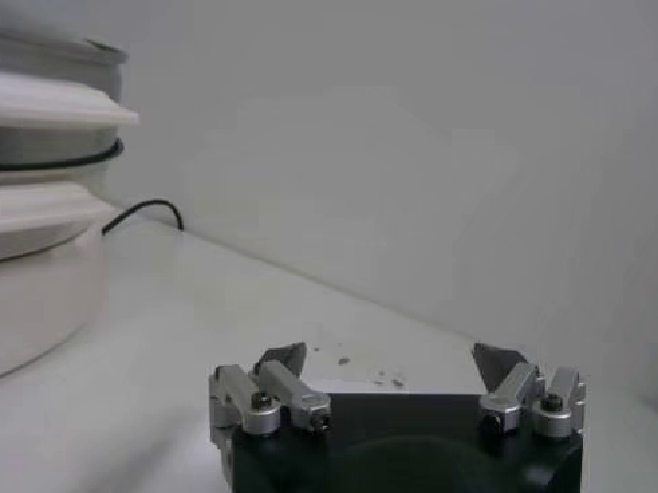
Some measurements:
> How far are the point at (357, 334) and the point at (129, 173) from each other?
(a) 16.5 inches (b) 7.8 inches (c) 34.6 inches
(a)
> How far are the point at (560, 99) and the point at (7, 134) from each other?
(a) 8.8 inches (b) 4.4 inches (c) 17.8 inches (d) 36.0 inches
(c)
> How far are the point at (434, 236) and the point at (39, 114) from each other?
(a) 15.4 inches (b) 22.3 inches (c) 32.3 inches (d) 10.7 inches
(a)
